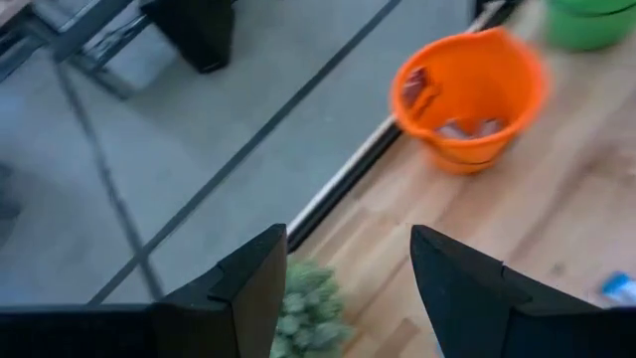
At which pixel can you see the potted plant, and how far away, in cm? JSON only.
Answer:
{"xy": [310, 310], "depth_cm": 35.4}

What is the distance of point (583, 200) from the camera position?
1.303ft

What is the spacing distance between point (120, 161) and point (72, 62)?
31.69 inches

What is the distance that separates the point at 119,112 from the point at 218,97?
97.9cm

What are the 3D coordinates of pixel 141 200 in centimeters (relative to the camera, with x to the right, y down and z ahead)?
(-111.6, 11.4, 199.1)

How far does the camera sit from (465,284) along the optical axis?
0.074 metres

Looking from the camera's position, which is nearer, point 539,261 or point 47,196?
point 539,261

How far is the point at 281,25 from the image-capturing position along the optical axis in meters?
2.234

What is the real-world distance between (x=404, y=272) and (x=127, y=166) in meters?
2.279

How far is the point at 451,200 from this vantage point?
45.8 centimetres

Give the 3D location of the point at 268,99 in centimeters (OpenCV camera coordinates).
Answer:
(-31.6, -49.7, 195.0)

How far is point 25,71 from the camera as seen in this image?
142.93 inches

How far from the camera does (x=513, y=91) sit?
40.8cm

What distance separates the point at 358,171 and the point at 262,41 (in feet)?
6.634

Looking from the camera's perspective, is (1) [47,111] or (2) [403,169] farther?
(1) [47,111]

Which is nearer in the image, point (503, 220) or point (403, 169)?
point (503, 220)

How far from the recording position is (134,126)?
7.771ft

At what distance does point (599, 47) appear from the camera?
0.464m
